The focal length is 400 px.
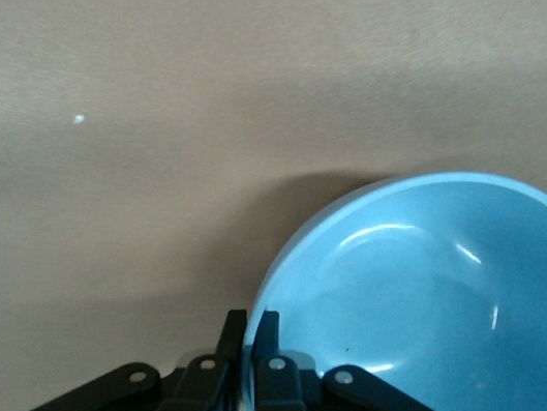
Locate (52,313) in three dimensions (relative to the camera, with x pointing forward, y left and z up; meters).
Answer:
(0.170, 0.094, -0.045)

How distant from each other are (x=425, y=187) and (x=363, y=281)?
0.05 m

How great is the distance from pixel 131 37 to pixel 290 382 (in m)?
0.13

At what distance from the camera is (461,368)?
0.578 feet

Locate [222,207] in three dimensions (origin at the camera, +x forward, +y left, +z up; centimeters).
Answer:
(16.6, 2.1, -0.1)

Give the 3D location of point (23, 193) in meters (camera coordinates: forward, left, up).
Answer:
(0.155, 0.097, 0.005)

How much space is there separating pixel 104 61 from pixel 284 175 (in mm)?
80

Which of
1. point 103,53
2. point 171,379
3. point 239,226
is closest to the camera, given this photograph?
point 171,379

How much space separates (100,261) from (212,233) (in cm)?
4.7

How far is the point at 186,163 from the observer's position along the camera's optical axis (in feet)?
0.52

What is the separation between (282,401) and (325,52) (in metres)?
0.12

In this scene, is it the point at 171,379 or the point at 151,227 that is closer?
the point at 171,379

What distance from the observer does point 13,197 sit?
0.510ft

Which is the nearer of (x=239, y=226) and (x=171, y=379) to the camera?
(x=171, y=379)

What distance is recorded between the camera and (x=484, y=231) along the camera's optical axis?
16.1 centimetres

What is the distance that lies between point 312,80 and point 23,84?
108mm

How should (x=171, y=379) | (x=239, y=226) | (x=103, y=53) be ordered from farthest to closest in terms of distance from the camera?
1. (x=239, y=226)
2. (x=103, y=53)
3. (x=171, y=379)

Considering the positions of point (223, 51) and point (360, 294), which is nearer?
point (223, 51)

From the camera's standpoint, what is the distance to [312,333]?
0.576 ft

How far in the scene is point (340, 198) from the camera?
0.534ft

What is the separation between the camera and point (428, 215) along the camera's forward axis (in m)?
0.17

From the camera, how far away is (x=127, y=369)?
114 millimetres

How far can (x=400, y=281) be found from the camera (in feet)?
0.58
